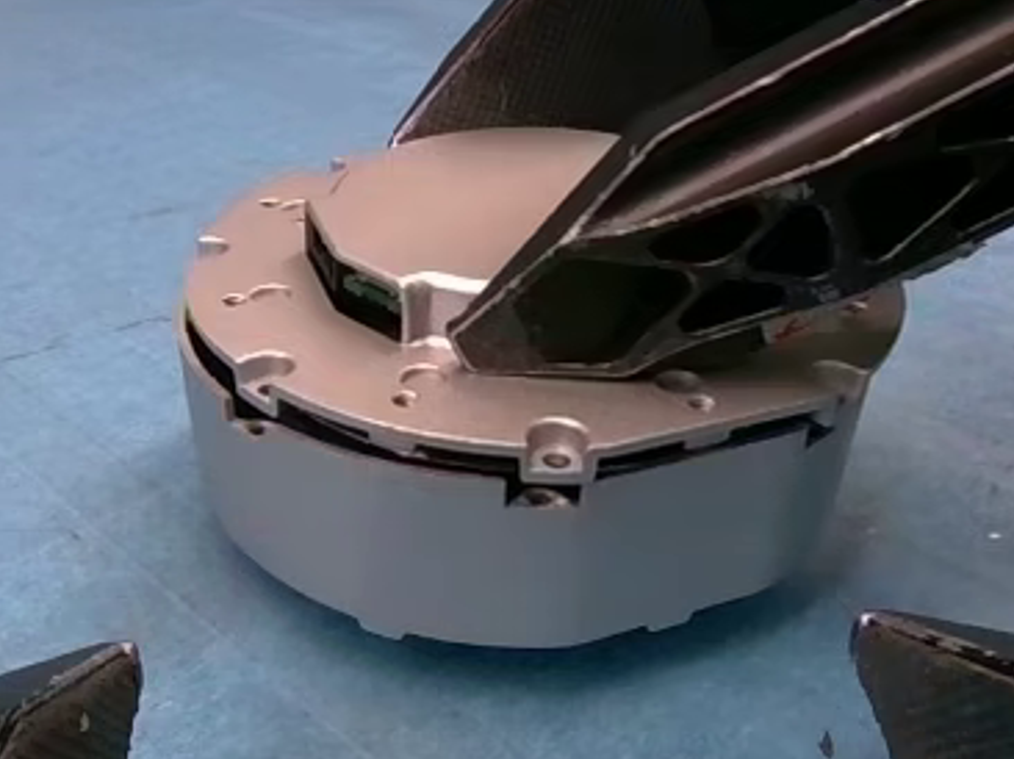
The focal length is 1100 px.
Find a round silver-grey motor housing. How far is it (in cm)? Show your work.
Pixel: (433, 497)
Endpoints: (187, 389), (865, 389)
Size in the image = 865 - 187 = 678 px
Real size ≈ 7.8 cm
Distance = focal length * real size / size in the image = 1100 * 7.8 / 678 = 12.7 cm
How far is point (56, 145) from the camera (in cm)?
28.7
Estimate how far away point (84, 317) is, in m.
0.21
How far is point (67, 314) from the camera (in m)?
0.21
